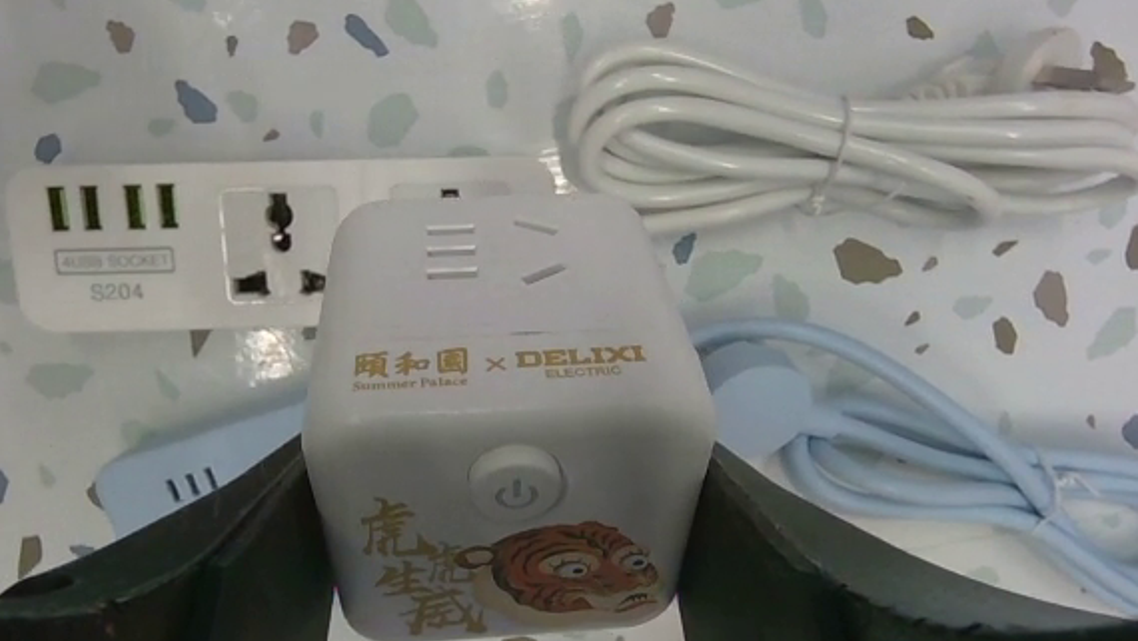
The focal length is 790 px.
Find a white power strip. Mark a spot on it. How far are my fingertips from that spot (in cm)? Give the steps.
Where the fingertips would meet: pixel (507, 438), depth ≈ 14.9 cm
White power strip: pixel (120, 246), depth ≈ 22.6 cm
Ahead = object depth - fingertip depth = 22.6 - 14.9 = 7.7 cm
Right of the fingertips ≈ -11.3 cm
Down from the fingertips ≈ -4.6 cm
Straight-line distance = sqrt(ahead^2 + right^2 + down^2) = sqrt(7.7^2 + (-11.3)^2 + (-4.6)^2) = 14.4 cm
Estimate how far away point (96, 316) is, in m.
0.230
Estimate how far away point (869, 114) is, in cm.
22.4
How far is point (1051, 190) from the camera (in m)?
0.246
